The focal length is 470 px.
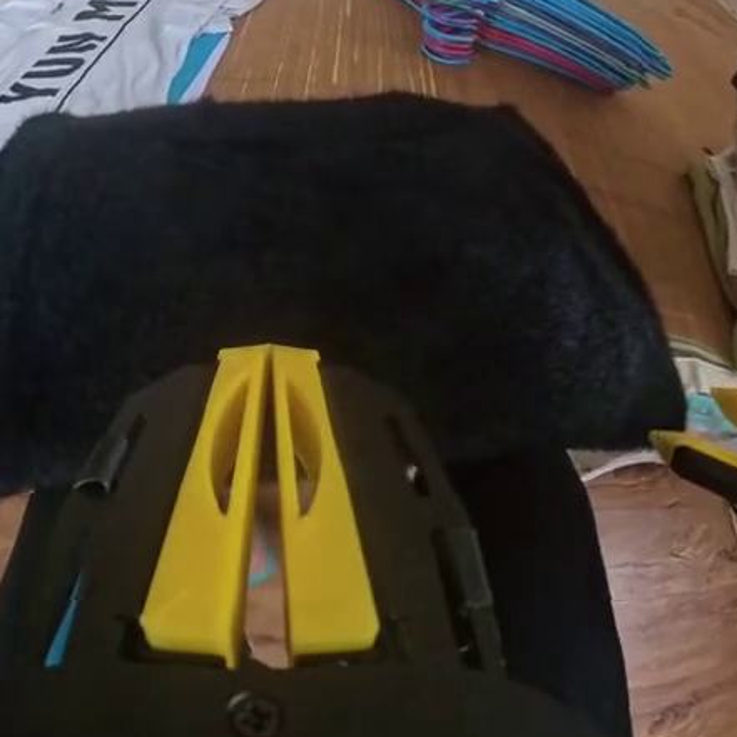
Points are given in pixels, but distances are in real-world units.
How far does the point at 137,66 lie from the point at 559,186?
0.489 meters

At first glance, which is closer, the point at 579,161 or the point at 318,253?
the point at 318,253

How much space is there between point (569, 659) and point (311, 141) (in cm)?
43.1

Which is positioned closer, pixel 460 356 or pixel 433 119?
pixel 460 356

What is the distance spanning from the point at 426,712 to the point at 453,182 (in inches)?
14.95

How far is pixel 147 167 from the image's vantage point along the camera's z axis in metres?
0.328

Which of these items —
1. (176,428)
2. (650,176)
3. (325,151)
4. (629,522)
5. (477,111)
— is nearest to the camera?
(176,428)

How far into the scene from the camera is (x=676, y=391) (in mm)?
335

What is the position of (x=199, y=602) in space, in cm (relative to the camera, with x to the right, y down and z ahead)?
(-2.4, 3.5, 6.2)

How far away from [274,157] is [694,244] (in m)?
0.499

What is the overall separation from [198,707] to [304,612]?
0.022 metres

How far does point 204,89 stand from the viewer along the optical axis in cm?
44.8

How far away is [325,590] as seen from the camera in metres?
0.068

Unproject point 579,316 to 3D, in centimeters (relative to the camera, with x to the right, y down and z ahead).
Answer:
(15.0, -3.5, 32.1)

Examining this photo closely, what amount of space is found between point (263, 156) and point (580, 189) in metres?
0.289

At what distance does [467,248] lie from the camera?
0.336 metres

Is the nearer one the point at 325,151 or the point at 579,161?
the point at 325,151

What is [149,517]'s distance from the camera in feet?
0.234

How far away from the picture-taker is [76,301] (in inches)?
10.70

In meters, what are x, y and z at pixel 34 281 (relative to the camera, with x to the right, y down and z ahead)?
(-0.231, -0.060, 0.272)

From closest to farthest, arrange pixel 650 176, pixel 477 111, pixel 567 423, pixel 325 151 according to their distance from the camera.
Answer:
pixel 567 423, pixel 325 151, pixel 477 111, pixel 650 176

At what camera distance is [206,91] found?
44.8 cm

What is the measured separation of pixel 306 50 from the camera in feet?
1.667
